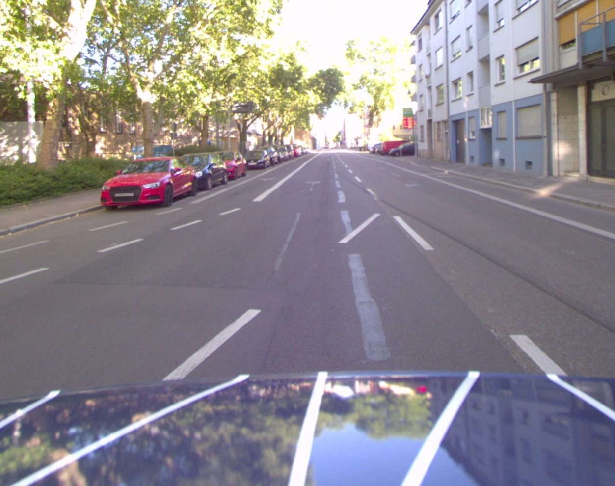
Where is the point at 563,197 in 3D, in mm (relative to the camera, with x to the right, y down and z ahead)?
(7335, -1350, 12468)

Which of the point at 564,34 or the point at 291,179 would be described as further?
the point at 291,179

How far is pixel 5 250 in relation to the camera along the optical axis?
871cm

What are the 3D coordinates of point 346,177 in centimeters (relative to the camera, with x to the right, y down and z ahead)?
(193, -322, 2124)

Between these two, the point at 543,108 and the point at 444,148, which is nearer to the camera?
the point at 543,108

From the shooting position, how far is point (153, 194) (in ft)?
39.6

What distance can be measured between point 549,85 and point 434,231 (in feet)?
38.2

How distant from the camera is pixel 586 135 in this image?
14276 mm

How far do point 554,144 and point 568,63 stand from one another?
10.0 feet

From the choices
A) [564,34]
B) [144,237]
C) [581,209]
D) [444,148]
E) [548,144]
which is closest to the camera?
[144,237]

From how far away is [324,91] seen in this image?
4894 centimetres

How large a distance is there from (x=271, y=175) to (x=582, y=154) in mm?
15425

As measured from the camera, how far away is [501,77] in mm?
21421

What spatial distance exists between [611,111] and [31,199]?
17606 millimetres

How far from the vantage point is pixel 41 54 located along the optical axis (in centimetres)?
1254

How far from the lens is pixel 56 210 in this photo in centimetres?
1285

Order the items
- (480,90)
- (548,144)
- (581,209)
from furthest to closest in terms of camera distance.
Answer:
(480,90) → (548,144) → (581,209)

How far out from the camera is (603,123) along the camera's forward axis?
43.7ft

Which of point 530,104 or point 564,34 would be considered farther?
point 530,104

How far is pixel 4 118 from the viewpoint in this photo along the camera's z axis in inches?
1606

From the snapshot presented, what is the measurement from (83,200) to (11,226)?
4.60 metres

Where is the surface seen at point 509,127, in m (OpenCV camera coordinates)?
(9.82, -5.58, 20.50)

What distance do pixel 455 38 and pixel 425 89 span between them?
10384mm
